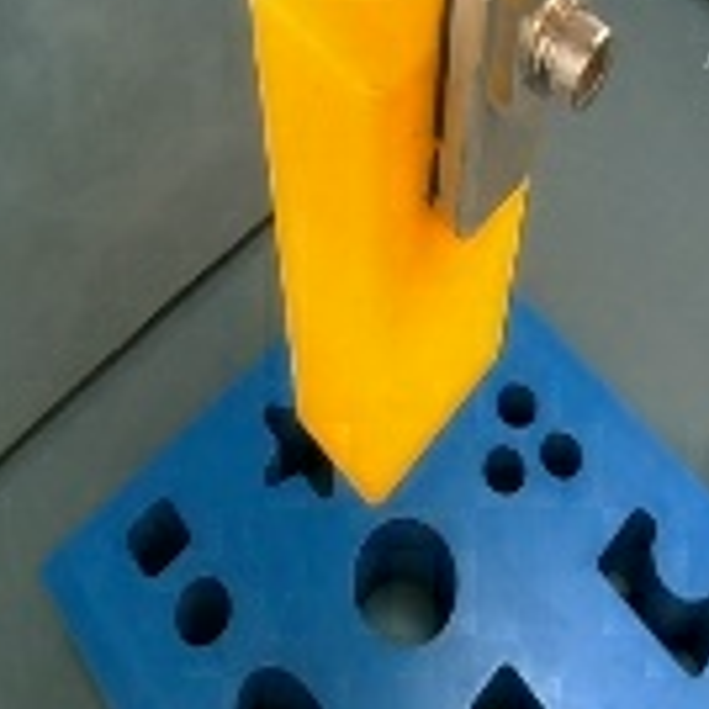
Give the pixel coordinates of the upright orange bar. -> (394, 177)
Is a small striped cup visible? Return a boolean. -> False
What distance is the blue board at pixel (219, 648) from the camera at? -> Roughly 0.331 m
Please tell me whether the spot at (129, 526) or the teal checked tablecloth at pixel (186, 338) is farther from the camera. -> I can't see the teal checked tablecloth here.
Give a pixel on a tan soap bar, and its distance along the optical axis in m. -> I don't see the tan soap bar anywhere in the frame.
